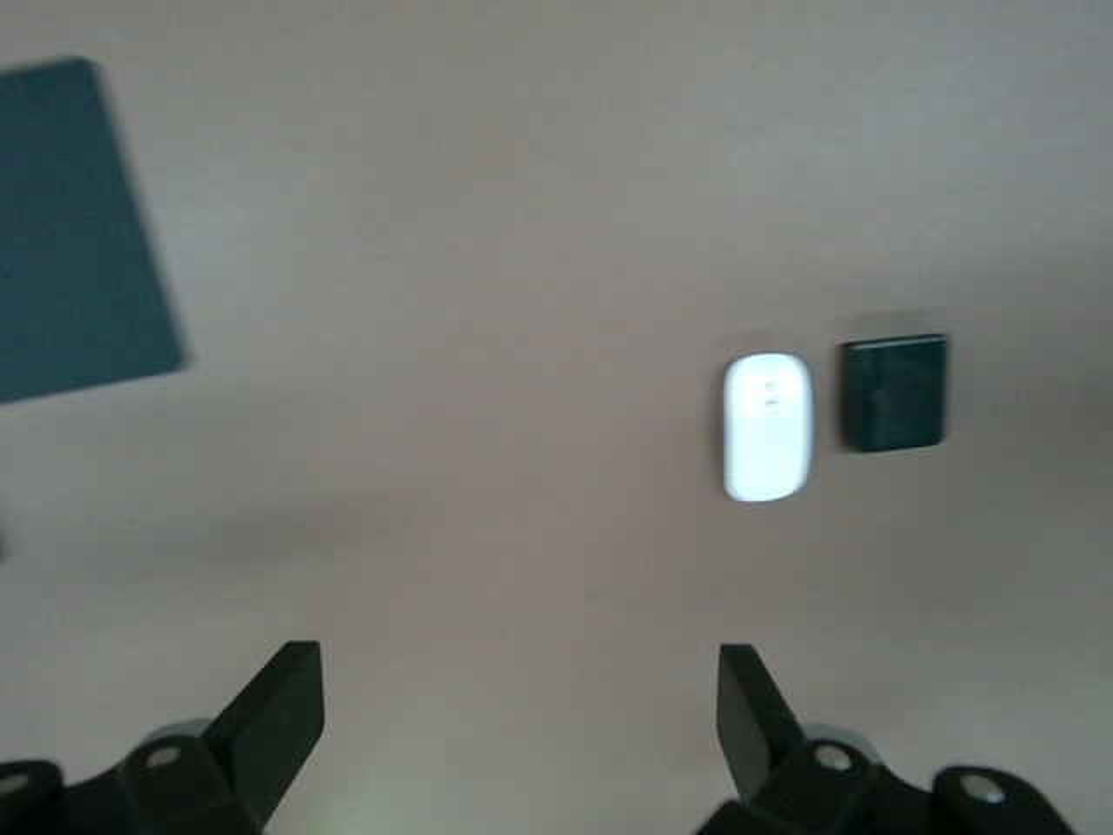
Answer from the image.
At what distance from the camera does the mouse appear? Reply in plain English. 48 cm from the camera.
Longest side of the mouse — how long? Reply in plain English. It comes to about 11 cm.
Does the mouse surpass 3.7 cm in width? yes
